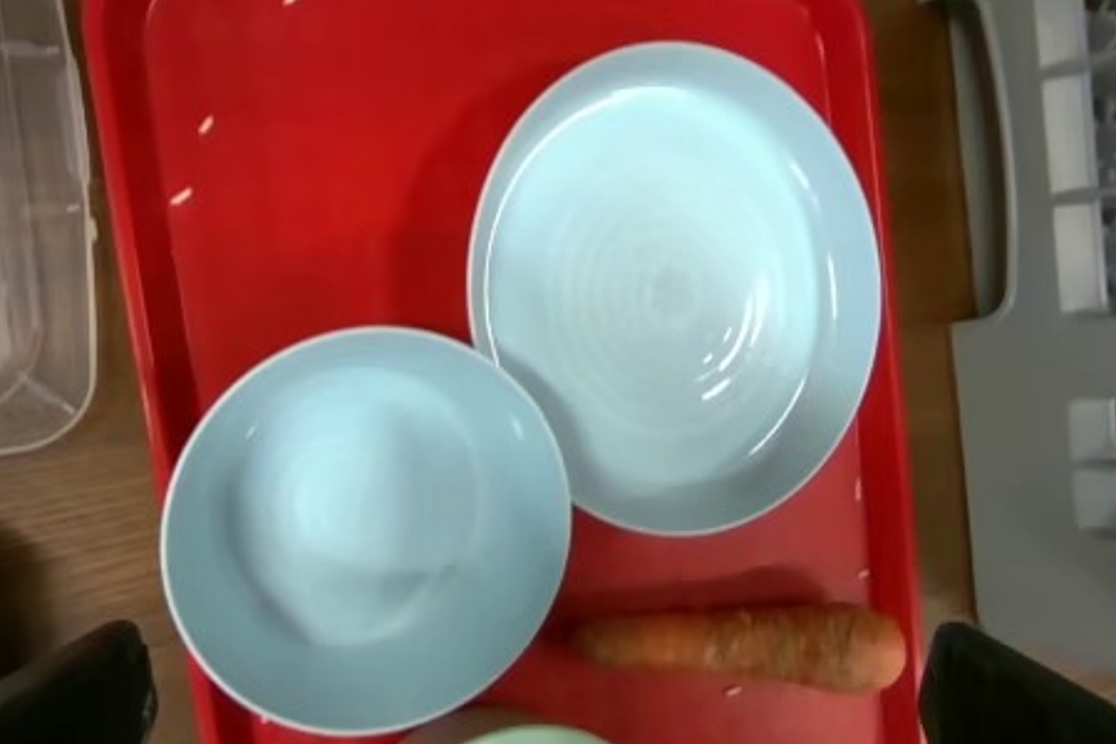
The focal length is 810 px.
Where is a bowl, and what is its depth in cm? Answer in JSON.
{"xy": [370, 504], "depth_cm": 27.7}
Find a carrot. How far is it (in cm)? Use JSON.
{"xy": [832, 648], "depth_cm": 32.1}
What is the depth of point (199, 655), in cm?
21.5
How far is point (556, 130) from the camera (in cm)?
29.6
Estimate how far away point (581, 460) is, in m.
0.306
